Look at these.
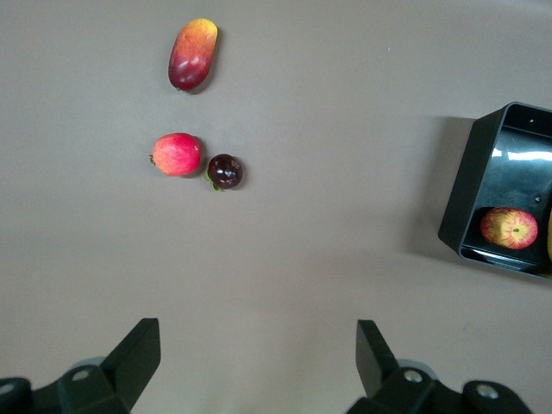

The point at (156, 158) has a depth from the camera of 55.6 cm.
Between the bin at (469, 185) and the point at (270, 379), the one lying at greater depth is the point at (270, 379).
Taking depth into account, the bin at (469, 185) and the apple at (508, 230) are 9.7 cm apart.
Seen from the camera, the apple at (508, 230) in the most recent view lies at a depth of 53.4 cm.
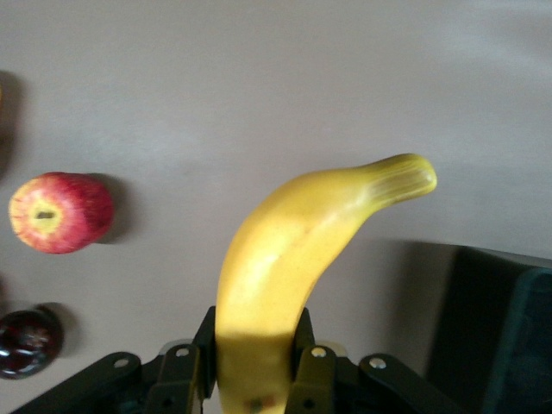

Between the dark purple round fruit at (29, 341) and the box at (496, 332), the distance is 40.2 cm.
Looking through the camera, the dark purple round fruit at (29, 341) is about 29.6 cm away.
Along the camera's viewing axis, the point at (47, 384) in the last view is 35.2 cm out.
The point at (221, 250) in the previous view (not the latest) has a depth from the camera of 63.4 cm.
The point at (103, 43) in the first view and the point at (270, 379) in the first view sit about 70.8 cm from each other.
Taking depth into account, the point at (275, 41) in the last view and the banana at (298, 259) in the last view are 25.5 cm apart.
